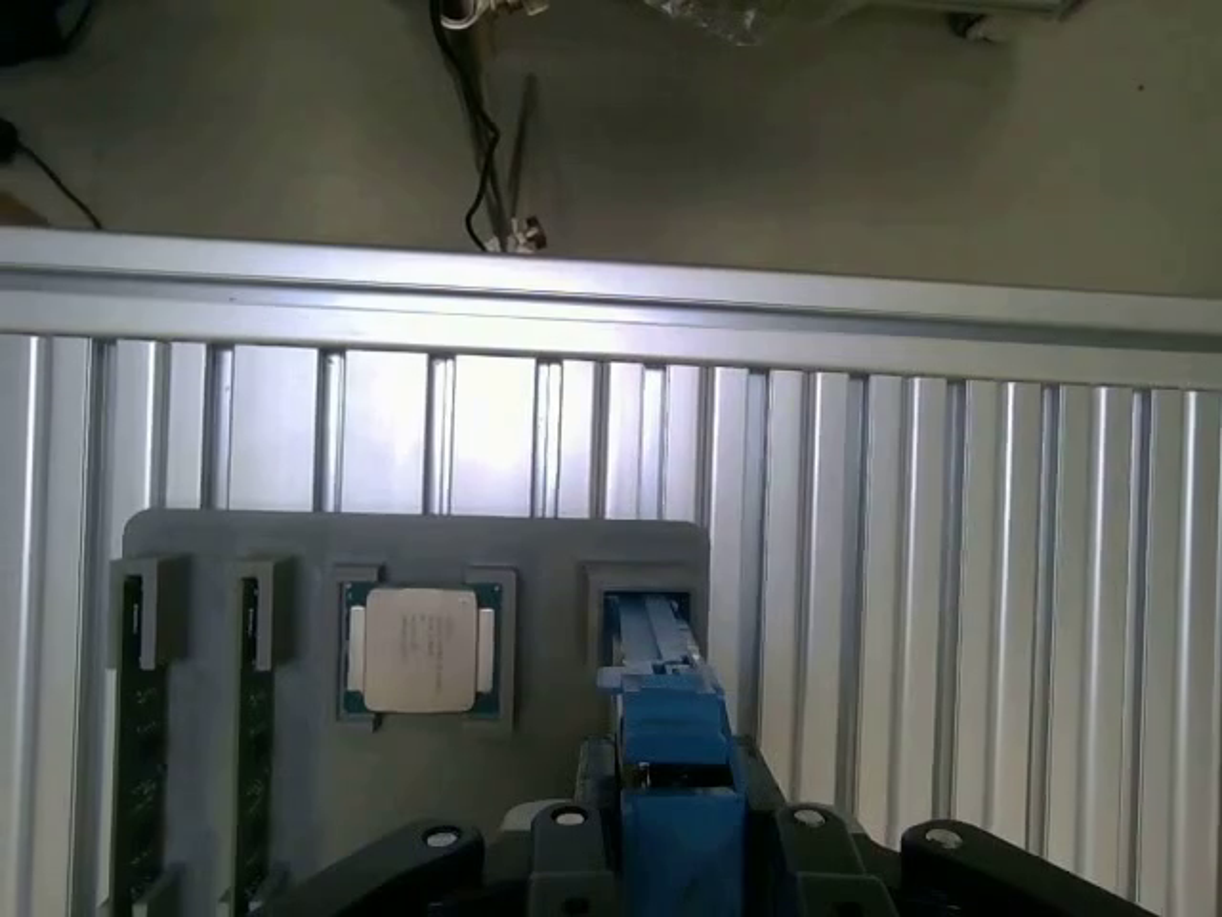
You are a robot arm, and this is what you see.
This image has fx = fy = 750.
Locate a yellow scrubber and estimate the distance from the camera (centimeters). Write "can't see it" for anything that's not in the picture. can't see it
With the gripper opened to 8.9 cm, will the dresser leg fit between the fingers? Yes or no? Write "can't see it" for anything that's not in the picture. can't see it
